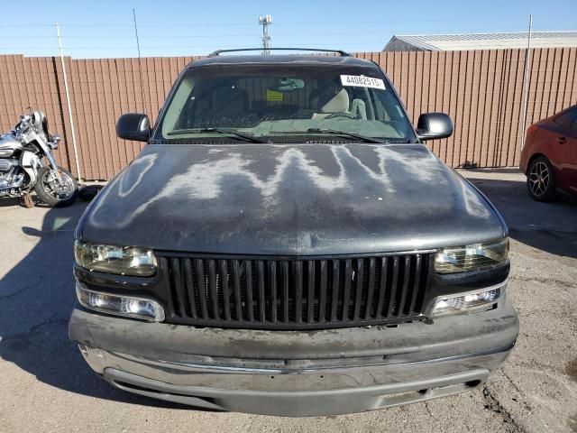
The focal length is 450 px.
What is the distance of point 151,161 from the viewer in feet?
9.18

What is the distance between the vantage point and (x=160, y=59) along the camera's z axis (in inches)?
350

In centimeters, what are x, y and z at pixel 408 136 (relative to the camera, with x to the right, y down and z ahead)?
(87, -58, 323)

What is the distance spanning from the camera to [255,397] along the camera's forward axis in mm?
1910

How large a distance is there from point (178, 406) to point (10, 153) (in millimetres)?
5935

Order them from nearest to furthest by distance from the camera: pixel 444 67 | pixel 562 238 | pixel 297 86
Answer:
pixel 297 86, pixel 562 238, pixel 444 67

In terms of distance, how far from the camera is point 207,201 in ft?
7.11

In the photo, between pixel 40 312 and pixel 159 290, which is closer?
pixel 159 290

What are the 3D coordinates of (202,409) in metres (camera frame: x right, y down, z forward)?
(-0.41, 0.91, 2.11)

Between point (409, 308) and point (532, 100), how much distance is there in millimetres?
9254

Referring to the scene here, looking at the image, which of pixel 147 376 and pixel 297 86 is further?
pixel 297 86

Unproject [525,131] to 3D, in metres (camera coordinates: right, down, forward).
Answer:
(5.09, -1.83, 9.62)

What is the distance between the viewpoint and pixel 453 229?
201 centimetres

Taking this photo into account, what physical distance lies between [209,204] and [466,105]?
866 centimetres

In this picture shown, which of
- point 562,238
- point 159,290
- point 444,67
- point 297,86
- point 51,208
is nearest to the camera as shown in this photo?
point 159,290

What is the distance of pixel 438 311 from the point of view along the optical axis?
2045mm

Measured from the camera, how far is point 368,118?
11.5 ft

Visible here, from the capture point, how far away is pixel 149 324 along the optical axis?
79.2 inches

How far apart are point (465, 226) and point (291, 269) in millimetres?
825

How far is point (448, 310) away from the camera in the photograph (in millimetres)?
2061

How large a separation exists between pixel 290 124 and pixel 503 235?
1.75 meters

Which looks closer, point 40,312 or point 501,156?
point 40,312

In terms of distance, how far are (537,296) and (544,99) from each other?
23.6ft
